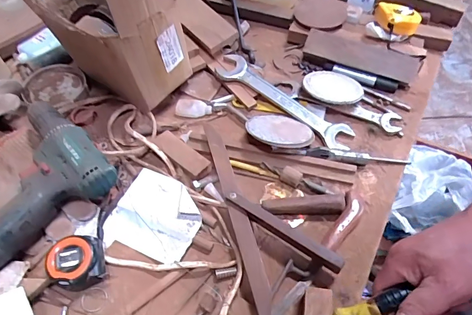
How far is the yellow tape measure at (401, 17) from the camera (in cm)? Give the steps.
Edge pixels: (374, 11), (418, 26)
True span ≈ 8.3 cm
Span in the image = √((418 − 374)² + (26 − 11)²) = 46 px
Focal length ≈ 370 px
Distance = focal length × true span ÷ span in the image = 370 × 8.3 ÷ 46 = 66.8 cm
